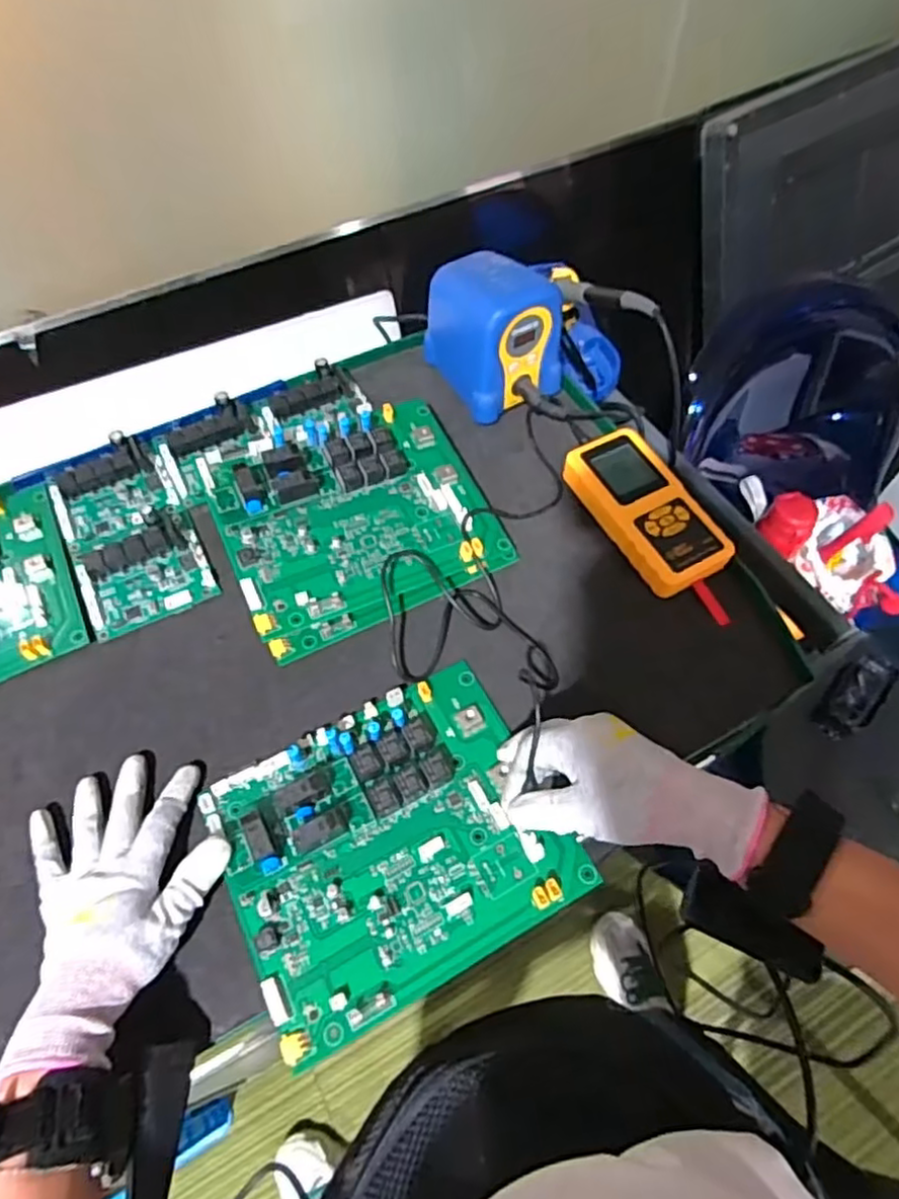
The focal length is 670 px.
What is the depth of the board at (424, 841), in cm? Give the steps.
Endpoints: (279, 1053), (592, 859)
Real size ≈ 22.9 cm
Size in pixels = √((592 − 279)² + (1053 − 859)²) = 368 px
Depth = focal length × real size ÷ size in pixels = 670 × 22.9 ÷ 368 = 41.7 cm
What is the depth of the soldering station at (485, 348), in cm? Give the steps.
Endpoints: (489, 251), (489, 425)
Real size ≈ 15.3 cm
Size in pixels = 425 − 251 = 174 px
Depth = focal length × real size ÷ size in pixels = 670 × 15.3 ÷ 174 = 58.9 cm
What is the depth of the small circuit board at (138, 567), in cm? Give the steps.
Endpoints: (82, 596), (204, 547)
Real size ≈ 10.3 cm
Size in pixels = √((204 − 82)² + (596 − 547)²) = 131 px
Depth = focal length × real size ÷ size in pixels = 670 × 10.3 ÷ 131 = 52.7 cm
